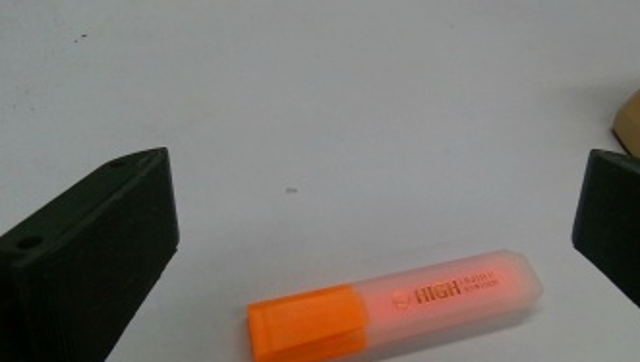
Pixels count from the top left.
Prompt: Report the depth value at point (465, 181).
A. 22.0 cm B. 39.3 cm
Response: A.

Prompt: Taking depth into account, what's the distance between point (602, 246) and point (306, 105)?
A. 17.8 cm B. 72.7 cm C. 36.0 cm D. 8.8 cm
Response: A.

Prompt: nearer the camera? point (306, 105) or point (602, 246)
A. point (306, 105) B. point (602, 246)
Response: B.

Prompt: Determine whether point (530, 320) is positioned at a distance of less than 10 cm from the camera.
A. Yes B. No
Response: B.

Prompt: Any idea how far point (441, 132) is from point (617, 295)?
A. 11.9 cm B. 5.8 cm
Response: A.

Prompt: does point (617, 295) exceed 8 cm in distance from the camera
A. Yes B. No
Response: A.

